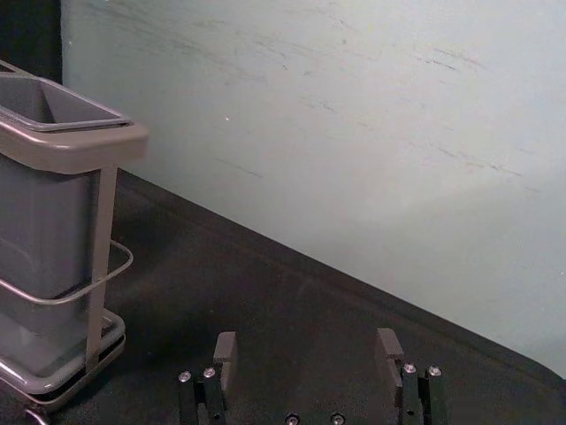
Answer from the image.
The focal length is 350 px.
far object the point at 115,220 vs the point at 384,234:
The point at 384,234
the point at 127,386 depth (from camera):
22.4 cm
distance camera to the point at 334,359:
30.2 cm
nearer to lens (the point at 454,25 / the point at 518,339):
The point at 454,25
camera-to-point at 520,336 distance:
69.2 cm
Euclidean distance the point at 334,359 to the point at 384,234:
44.8 cm
